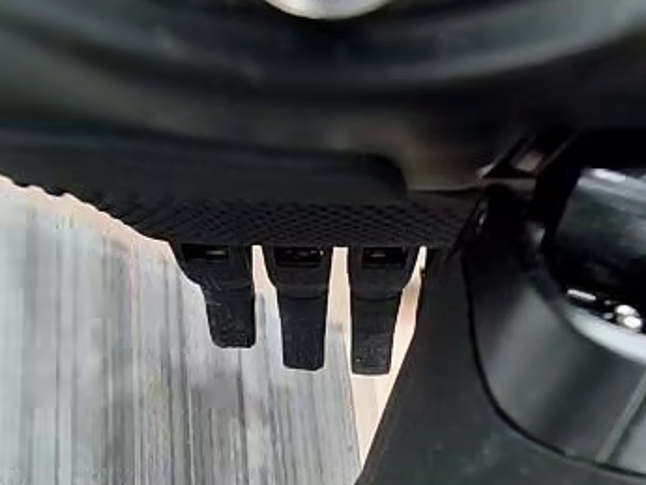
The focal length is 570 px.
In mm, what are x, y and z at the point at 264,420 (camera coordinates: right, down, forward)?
(-72, 218, 675)

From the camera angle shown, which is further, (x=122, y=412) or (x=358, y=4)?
(x=122, y=412)

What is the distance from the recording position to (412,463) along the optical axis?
6.7 cm

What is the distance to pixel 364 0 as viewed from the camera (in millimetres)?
48

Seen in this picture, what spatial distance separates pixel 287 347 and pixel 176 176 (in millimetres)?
101

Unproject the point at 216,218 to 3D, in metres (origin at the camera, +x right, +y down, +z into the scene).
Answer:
(-0.016, -0.003, 0.091)

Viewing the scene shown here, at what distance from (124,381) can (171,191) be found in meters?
0.626

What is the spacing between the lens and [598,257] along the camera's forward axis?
0.058m

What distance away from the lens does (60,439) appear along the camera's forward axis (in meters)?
0.586

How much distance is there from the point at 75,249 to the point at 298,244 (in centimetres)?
65.3

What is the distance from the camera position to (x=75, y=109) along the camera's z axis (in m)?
0.056

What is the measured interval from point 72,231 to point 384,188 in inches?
27.37

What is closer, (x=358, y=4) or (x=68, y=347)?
(x=358, y=4)

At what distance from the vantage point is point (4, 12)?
0.161 feet

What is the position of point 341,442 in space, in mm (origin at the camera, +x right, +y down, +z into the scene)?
(24, 257, 698)

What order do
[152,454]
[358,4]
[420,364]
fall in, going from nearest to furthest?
[358,4] → [420,364] → [152,454]

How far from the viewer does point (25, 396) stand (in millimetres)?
595

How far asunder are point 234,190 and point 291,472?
0.658 metres

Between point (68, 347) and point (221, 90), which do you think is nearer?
point (221, 90)

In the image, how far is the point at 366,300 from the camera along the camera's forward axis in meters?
0.137

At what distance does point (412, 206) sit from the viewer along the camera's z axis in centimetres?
8.0

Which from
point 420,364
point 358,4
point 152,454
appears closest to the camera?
point 358,4
